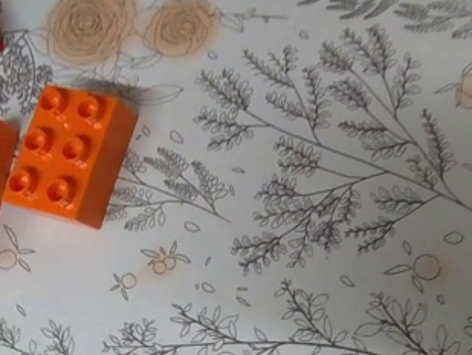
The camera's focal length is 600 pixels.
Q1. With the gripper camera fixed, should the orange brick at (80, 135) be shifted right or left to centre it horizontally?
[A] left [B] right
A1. [B] right

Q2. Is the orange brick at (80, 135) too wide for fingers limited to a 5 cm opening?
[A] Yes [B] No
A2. [B] No

